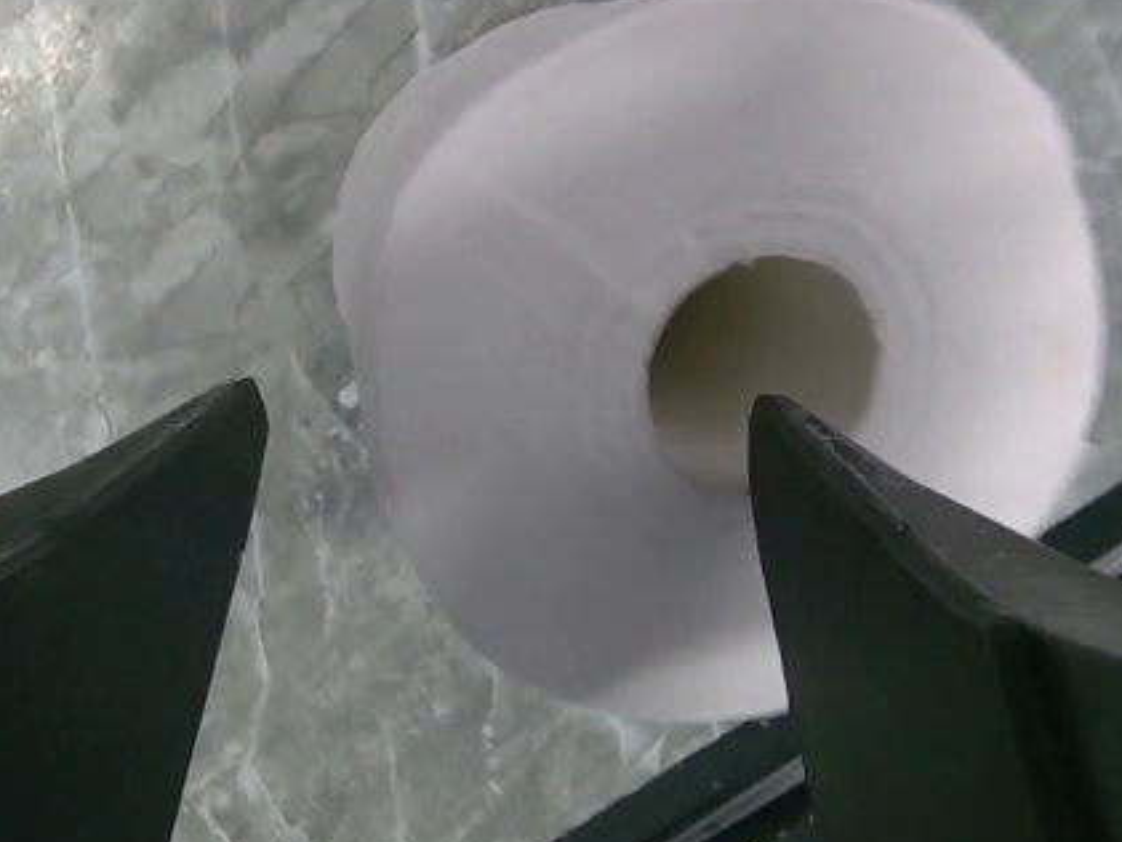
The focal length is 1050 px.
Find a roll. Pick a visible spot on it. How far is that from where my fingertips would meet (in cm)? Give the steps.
Where the fingertips would meet: pixel (501, 413), depth ≈ 14.9 cm
Roll: pixel (638, 217), depth ≈ 13.6 cm
Ahead = object depth - fingertip depth = 13.6 - 14.9 = -1.3 cm
Right of the fingertips ≈ 1.8 cm
Down from the fingertips ≈ -2.7 cm
Distance = √(ahead² + right² + down²) = √((-1.3)² + 1.8² + (-2.7)²) = 3.5 cm
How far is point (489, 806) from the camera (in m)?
0.266
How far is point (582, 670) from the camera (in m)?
0.147
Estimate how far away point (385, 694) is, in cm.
25.3
